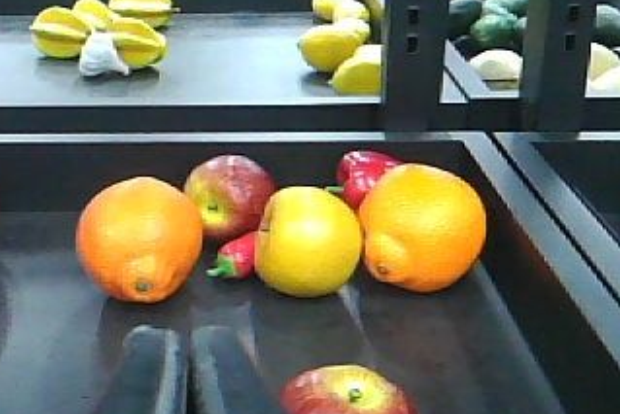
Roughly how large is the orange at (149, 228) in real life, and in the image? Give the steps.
Real span: about 9.1 cm
Endpoints: (96, 282), (184, 194)
Span in pixels = sqrt((184 - 96)^2 + (282 - 194)^2) = 124 px
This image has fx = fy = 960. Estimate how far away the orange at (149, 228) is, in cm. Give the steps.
Depth = focal length * real span / span in pixels = 960 * 9.1 / 124 = 70.5 cm
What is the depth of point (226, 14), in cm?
163.5
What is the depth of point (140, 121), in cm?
96.3
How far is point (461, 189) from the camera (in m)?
0.710
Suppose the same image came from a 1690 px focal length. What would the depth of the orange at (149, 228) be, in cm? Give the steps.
Depth = focal length * real span / span in pixels = 1690 * 9.1 / 124 = 124.0 cm
